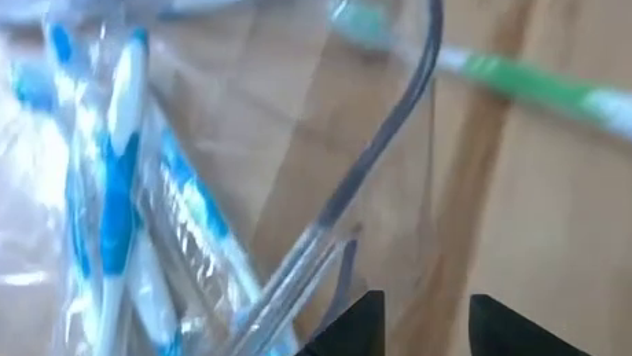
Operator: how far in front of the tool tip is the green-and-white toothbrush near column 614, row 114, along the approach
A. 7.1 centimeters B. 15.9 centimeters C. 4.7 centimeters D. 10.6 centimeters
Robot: A
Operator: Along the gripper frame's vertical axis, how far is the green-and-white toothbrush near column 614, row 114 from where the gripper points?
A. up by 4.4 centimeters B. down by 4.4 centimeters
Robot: A
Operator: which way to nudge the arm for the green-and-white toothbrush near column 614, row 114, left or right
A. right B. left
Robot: A
